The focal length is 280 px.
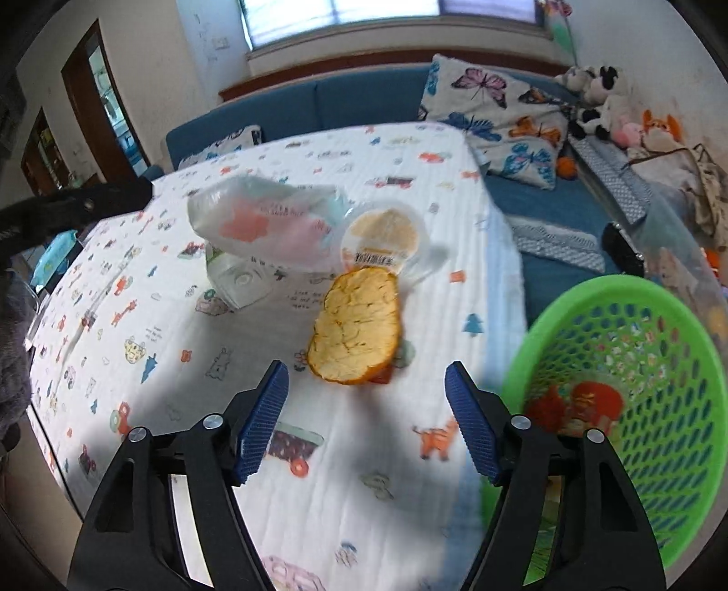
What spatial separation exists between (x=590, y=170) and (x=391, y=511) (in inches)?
44.24

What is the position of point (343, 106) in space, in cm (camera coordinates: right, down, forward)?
(-10.0, -80.5, 101.5)

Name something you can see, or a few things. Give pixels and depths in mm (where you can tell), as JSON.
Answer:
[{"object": "orange peel", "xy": [357, 325], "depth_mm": 180}, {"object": "clear plastic cup", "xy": [387, 237]}, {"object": "green basket", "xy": [637, 391]}]

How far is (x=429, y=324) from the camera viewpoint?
0.597 ft

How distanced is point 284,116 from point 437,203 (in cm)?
119.3

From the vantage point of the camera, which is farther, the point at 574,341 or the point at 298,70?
the point at 298,70

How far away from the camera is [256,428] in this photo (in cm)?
7.6

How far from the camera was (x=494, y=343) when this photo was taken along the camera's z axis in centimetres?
16.5

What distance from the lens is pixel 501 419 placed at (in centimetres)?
7.5

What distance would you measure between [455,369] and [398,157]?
1.068 feet

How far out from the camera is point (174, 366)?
190mm

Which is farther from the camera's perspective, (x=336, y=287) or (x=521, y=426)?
(x=336, y=287)

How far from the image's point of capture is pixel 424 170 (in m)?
0.315

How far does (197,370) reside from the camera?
18.5cm

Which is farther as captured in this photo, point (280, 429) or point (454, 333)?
point (454, 333)

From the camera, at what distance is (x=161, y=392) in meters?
0.176

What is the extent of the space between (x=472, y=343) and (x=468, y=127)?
965mm

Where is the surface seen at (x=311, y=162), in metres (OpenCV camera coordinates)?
(-0.081, -0.194, 0.381)
